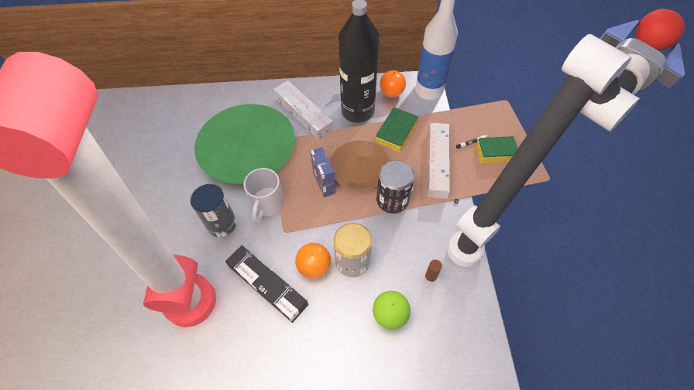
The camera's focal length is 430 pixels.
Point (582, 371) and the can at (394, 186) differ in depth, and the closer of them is the can at (394, 186).
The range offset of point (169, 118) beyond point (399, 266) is 8.5 in.
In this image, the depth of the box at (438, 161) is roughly 39.3 in.
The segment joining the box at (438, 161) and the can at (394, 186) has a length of 7.1 in.
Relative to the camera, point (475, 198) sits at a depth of 67.6 in.
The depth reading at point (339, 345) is 32.6 in.
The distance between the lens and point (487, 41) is 86.0 in.
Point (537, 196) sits 67.6 in from the camera.
